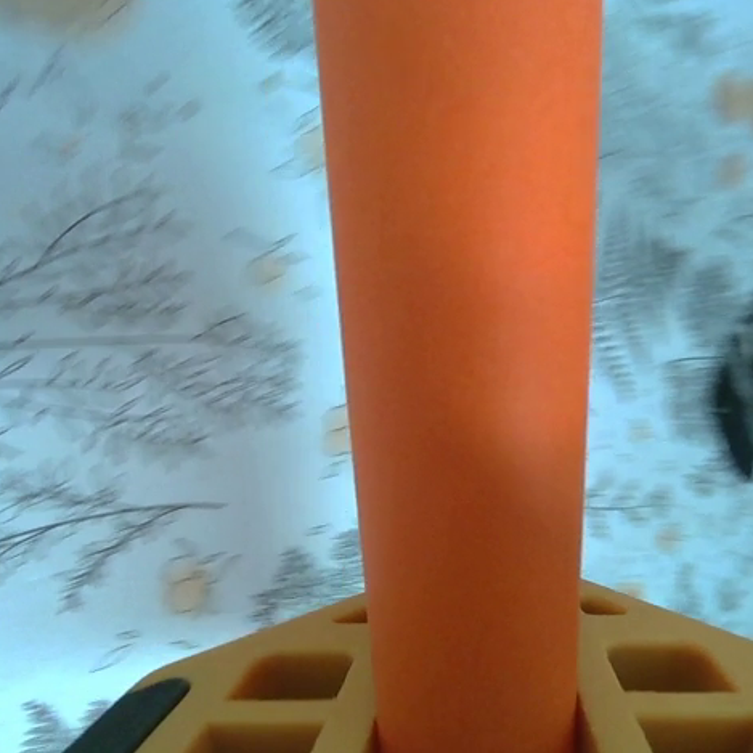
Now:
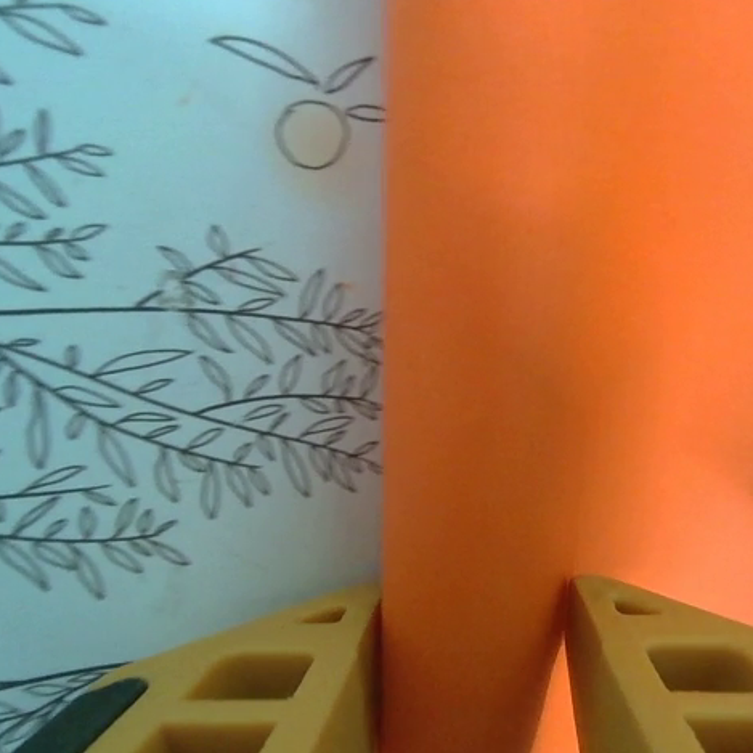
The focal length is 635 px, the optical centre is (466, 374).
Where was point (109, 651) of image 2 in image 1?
[174, 498]
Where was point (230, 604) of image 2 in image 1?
[227, 480]
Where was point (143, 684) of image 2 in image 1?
on the gripper
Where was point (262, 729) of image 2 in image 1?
on the gripper
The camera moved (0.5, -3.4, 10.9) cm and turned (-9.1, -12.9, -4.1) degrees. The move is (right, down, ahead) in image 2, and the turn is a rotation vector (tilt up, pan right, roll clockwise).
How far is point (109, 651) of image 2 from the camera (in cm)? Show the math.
Match in image 1: (174, 498)
Lens distortion: small
With the camera's turn undone = (174, 498) rotated by (9.1, 12.9, 4.1) degrees = (333, 376)
Parallax in y = 376 - 651 = -275 px
Pixels from centre = 376 - 374 = 2 px
Depth = (focal length * move down - pixels from centre * move ahead) / parallax = (635 * (-3.4) - 2 * 10.9) / (-275) = (-2159 - 21.8) / (-275) = -2180.8 / (-275) = 7.9 cm
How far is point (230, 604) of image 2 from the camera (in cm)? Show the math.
Match in image 1: (227, 480)
Lens distortion: small
With the camera's turn undone = (227, 480) rotated by (9.1, 12.9, 4.1) degrees = (379, 364)
Parallax in y = 364 - 604 = -240 px
Pixels from centre = 364 - 374 = -10 px
Depth = (focal length * move down - pixels from centre * move ahead) / parallax = (635 * (-3.4) - (-10) * 10.9) / (-240) = (-2159 - (-109)) / (-240) = -2050 / (-240) = 8.5 cm
